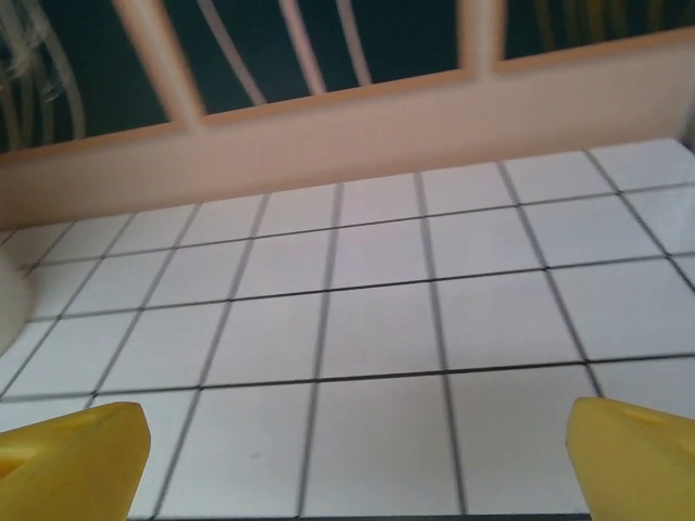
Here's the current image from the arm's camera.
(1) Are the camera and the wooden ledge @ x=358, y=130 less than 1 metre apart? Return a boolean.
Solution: True
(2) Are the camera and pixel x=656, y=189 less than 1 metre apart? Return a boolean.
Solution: True
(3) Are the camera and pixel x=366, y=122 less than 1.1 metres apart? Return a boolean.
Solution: True
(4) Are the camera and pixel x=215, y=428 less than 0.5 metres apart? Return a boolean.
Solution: True
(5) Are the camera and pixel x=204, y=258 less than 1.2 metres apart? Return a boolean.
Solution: True
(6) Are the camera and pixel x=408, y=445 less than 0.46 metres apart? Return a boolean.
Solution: True
